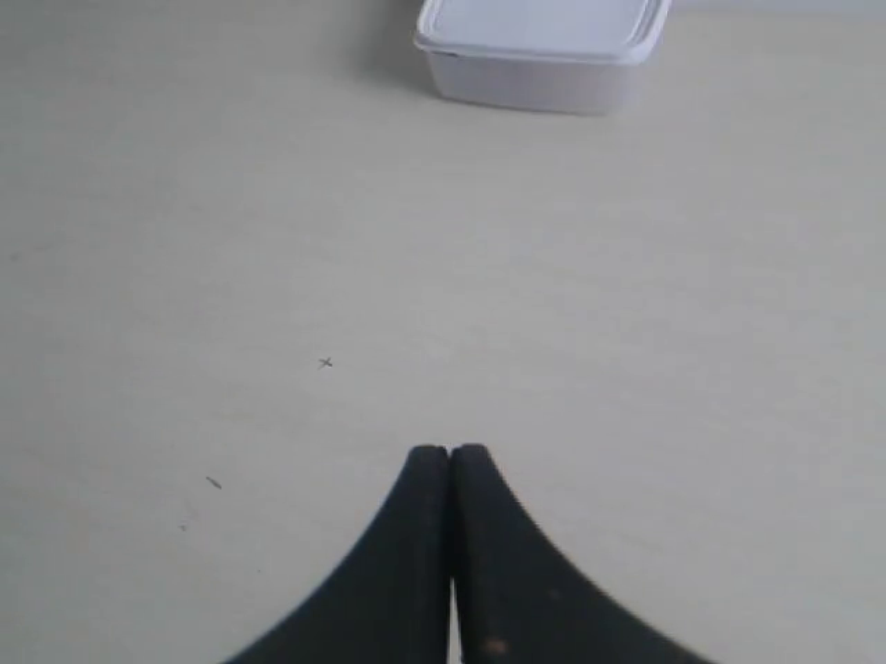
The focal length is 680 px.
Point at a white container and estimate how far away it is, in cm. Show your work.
Location: (544, 46)
Edge pixels: (425, 57), (648, 57)
Apparent size = 648 − 425 = 223 px
True size ≈ 17.2 cm
Depth = focal length × true size / apparent size = 680 × 17.2 / 223 = 52.4 cm
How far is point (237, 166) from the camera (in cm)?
60.3
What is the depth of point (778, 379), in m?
0.417
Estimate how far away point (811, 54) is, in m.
0.535
